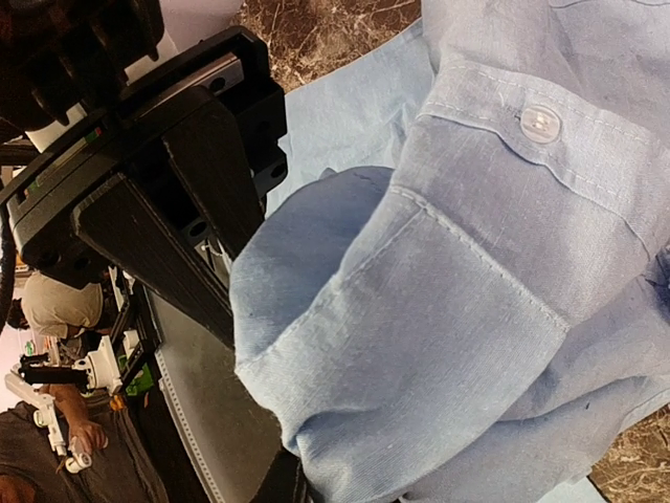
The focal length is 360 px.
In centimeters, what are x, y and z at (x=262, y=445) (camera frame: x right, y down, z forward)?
(-8.8, 27.2, 44.9)

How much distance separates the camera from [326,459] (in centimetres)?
6.3

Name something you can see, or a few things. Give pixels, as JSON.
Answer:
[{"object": "white button", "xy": [539, 123]}]

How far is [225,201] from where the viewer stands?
0.09m

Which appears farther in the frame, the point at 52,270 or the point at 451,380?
the point at 52,270

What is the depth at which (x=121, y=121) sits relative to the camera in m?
0.09

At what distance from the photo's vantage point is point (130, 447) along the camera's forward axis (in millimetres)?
746

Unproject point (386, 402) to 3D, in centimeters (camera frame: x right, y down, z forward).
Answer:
(1.2, 3.0, 6.7)

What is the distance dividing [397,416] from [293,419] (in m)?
0.02

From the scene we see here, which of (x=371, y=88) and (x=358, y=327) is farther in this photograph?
(x=371, y=88)

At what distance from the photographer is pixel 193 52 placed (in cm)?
9.5

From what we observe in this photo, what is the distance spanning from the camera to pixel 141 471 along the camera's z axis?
72.9cm

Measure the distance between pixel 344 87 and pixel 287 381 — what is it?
31.5cm

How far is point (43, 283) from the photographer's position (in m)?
1.79

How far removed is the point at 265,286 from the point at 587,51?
259mm

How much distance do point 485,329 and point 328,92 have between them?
1.042ft

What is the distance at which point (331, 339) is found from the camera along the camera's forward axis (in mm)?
70

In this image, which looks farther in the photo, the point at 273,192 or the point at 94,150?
the point at 273,192
